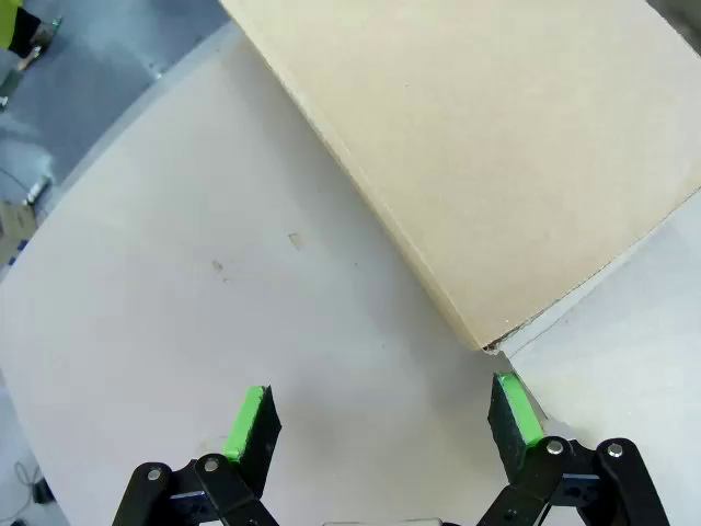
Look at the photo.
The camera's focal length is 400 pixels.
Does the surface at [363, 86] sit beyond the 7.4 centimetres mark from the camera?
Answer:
Yes
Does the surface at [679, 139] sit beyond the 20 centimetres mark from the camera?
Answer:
No
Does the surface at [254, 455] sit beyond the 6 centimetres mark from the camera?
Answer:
Yes
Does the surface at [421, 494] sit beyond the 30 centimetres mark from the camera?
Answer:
No
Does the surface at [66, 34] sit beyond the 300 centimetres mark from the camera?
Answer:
No
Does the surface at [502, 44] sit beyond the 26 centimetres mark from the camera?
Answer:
No
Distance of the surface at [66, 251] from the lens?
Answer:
30.3 centimetres
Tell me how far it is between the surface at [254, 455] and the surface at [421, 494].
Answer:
16.2 centimetres
